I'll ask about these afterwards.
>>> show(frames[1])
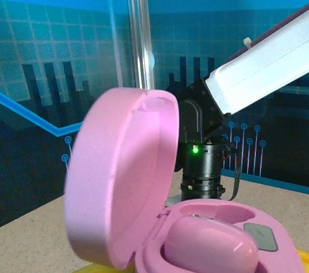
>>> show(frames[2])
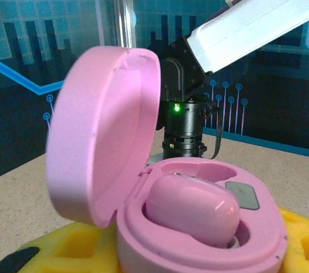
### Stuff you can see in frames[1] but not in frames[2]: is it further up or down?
Up

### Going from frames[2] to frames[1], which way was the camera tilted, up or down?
Up

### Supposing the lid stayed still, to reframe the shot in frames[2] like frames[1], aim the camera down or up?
Up

